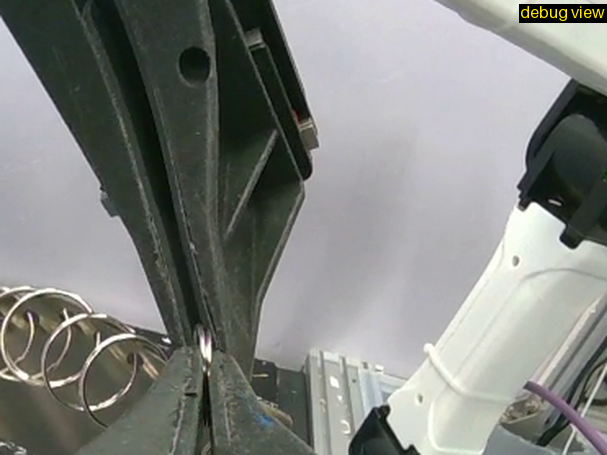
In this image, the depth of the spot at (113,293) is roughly seventy-four centimetres.
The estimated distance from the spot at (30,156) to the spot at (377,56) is thirty-seven centimetres.
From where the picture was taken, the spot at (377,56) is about sixty-five centimetres away.
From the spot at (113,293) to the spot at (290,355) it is twenty-three centimetres.
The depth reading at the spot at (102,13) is seventeen centimetres.
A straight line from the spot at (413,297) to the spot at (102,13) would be sixty-five centimetres long.
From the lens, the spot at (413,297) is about seventy-eight centimetres away.
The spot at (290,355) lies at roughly eighty centimetres from the camera.
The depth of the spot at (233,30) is eighteen centimetres.
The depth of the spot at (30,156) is sixty-seven centimetres.
